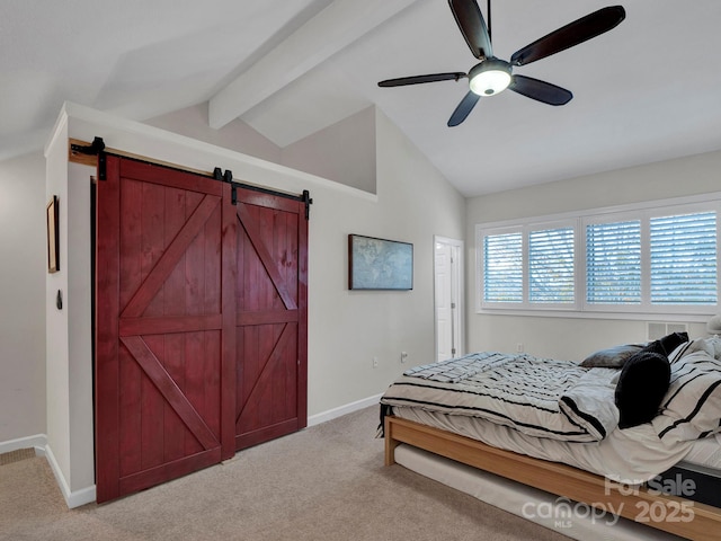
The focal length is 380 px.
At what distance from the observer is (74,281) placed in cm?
232

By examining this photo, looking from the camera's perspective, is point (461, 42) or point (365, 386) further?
point (365, 386)

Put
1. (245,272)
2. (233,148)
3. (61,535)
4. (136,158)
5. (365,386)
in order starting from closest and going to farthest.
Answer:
(61,535) → (136,158) → (245,272) → (365,386) → (233,148)

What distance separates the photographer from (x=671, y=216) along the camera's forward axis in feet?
14.0

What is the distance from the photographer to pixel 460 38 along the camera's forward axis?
3314 millimetres

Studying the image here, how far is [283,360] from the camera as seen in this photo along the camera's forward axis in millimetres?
3379

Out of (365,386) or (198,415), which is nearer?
(198,415)

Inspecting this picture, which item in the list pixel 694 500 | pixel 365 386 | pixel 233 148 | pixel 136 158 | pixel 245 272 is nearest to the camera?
pixel 694 500

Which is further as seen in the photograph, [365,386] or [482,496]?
[365,386]

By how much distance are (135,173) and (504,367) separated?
3.09m

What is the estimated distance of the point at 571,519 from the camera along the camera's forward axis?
2.00 meters

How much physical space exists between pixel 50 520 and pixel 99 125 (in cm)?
235

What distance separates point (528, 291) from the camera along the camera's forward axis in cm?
532

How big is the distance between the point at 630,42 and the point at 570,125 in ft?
3.45

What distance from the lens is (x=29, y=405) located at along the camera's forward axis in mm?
3197

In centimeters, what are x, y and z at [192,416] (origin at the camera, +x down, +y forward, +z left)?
(104, 272, 120)

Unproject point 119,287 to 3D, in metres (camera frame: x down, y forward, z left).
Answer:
(0.11, 2.41, 1.52)

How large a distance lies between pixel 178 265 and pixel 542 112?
3.77m

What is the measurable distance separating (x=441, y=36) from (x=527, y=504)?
3579 mm

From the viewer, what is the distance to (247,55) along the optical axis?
10.9 feet

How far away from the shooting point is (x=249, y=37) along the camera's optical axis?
9.82 feet

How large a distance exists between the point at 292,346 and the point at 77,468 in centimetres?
167

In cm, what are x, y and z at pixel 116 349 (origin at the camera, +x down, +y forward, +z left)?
(50, 238, 152)
